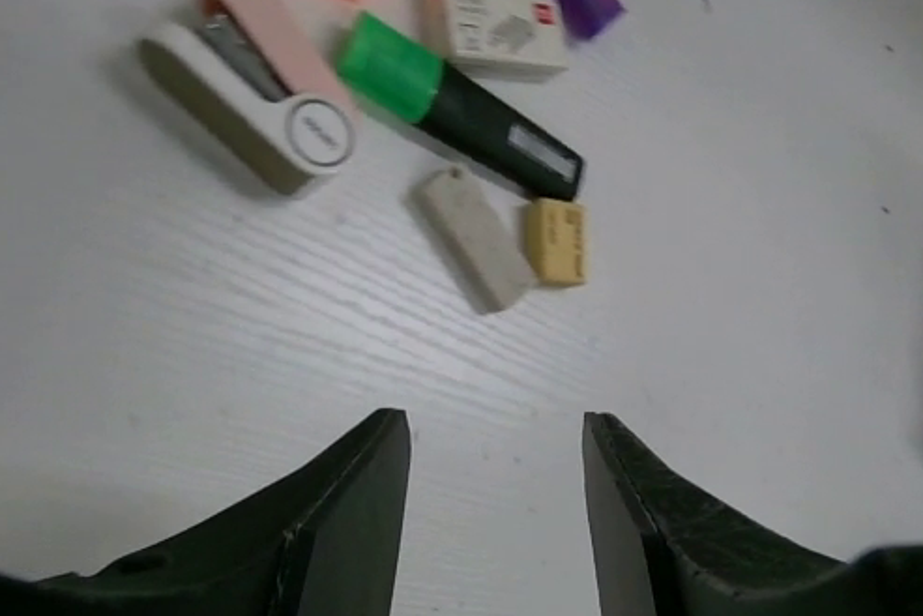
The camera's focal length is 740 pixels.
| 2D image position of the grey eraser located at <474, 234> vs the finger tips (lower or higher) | Higher |
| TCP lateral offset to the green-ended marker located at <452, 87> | Left: 1.8 centimetres |
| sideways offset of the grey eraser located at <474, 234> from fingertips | Left: 1.1 centimetres |
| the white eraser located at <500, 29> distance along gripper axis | 18.4 centimetres |
